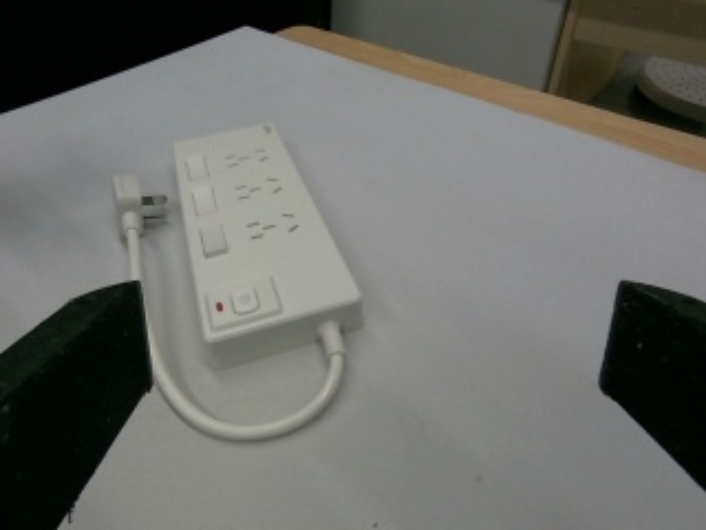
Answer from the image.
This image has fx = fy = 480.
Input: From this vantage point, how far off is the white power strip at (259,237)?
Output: Around 0.293 meters.
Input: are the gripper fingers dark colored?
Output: Yes, both fingers look black or very dark.
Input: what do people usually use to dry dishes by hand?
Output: A dish towel
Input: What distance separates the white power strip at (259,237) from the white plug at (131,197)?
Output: It comes to 0.097 meters.
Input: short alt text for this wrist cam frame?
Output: White power strip on a pale tabletop
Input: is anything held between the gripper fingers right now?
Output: No, nothing's held.
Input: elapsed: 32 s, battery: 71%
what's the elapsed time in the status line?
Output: The elapsed time is 32 s.
